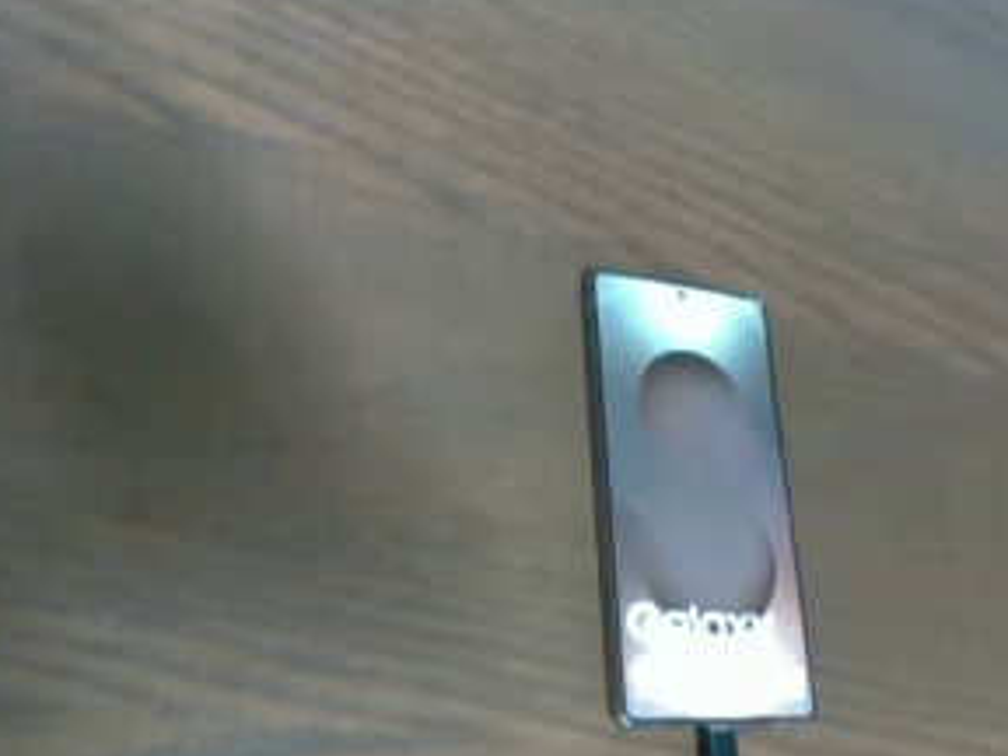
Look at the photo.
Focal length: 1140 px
Need the phone's length.
~6.3 in

